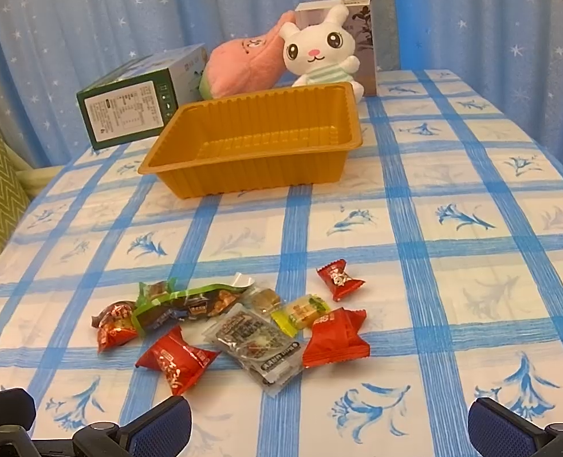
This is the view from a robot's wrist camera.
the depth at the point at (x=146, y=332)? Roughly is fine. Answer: I'd estimate 35 centimeters.
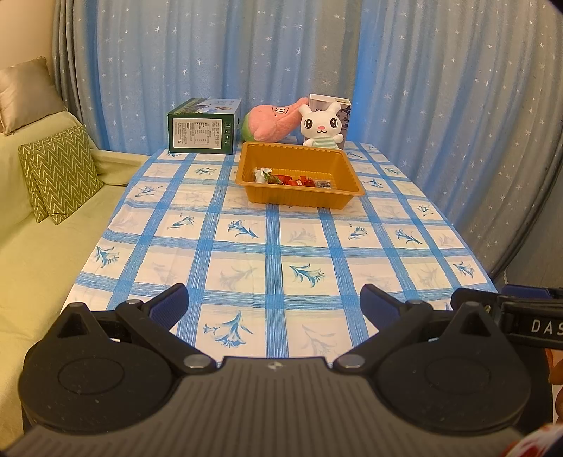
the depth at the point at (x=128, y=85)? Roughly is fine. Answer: I'd estimate 107 centimeters.
